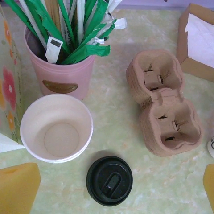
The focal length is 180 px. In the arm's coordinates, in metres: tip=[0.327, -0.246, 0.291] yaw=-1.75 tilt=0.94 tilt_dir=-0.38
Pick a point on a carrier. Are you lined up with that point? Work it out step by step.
Carrier: at (163, 107)
Where the gripper would land if lowered straight down: (83, 174)
Error right in the image ≈ 0.133 m
Error up in the image ≈ 0.123 m
Image right, in the arm's axes = (cos(yaw), sin(yaw)) = (cos(-1.75), sin(-1.75)) = (-0.178, -0.984)
Image up, in the arm's axes = (-sin(yaw), cos(yaw)) = (0.984, -0.178)
Move = error right · image right + error up · image up = 0.133 · (-0.178, -0.984) + 0.123 · (0.984, -0.178) = (0.097, -0.153) m
Goal = tip + move = (0.327, -0.246) + (0.097, -0.153) = (0.424, -0.399) m
Length of the move = √(0.097² + (-0.153)²) = 0.181 m
Lined up (within 0.02 m)? 0.181 ≥ 0.02, so no
